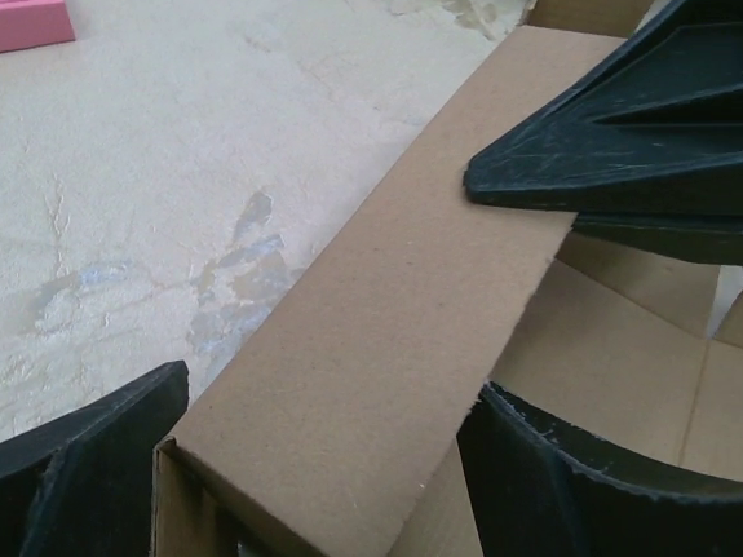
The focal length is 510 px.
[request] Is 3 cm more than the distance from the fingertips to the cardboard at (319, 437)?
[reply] No.
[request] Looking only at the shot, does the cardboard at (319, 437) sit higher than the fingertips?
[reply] No.
